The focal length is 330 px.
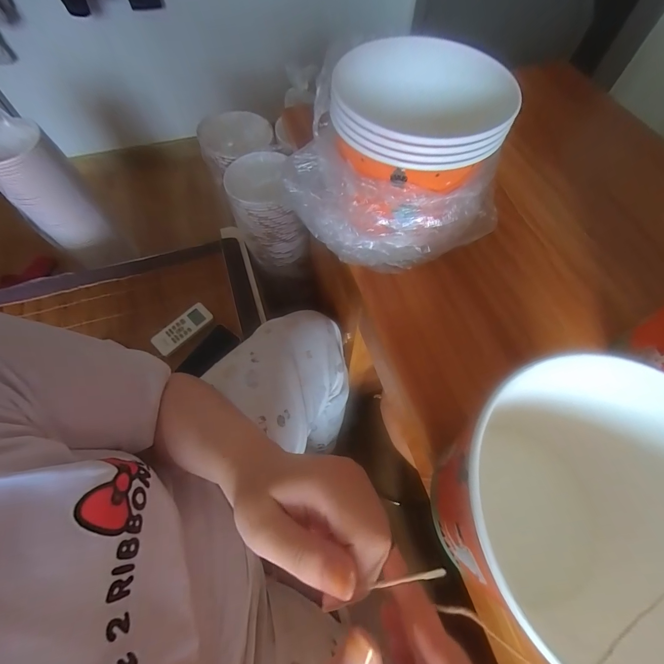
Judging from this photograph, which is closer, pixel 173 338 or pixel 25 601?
pixel 25 601

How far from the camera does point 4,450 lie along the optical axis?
7.51 inches

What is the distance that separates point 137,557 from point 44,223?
39.07 inches

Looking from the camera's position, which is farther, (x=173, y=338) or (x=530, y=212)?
(x=173, y=338)

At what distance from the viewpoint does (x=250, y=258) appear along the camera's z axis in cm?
85.3

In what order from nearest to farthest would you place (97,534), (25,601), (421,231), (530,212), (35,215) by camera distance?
(25,601) → (97,534) → (421,231) → (530,212) → (35,215)

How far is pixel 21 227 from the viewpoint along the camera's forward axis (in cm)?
144.9

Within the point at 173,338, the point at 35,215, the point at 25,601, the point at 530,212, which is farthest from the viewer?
the point at 35,215

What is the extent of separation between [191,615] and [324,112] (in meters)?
0.46

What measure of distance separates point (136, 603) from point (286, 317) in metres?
0.46

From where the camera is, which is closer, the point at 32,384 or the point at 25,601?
the point at 25,601

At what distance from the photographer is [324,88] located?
29.1 cm

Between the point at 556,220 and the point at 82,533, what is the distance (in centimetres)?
58.0

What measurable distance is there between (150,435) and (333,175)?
1.061ft

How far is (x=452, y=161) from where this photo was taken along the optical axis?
0.899 feet

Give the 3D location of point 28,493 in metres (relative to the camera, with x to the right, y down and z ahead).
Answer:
(-0.178, 0.095, 0.192)

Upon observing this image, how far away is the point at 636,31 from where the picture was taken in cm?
65.8

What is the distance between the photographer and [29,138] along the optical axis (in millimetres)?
794

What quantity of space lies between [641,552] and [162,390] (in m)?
0.42

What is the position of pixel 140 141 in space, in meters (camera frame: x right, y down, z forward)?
(-0.911, -0.906, 1.569)

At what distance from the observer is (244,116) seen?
2.682 feet

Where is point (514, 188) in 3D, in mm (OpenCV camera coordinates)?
(231, -182, 416)

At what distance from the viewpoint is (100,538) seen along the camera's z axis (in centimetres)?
23.1
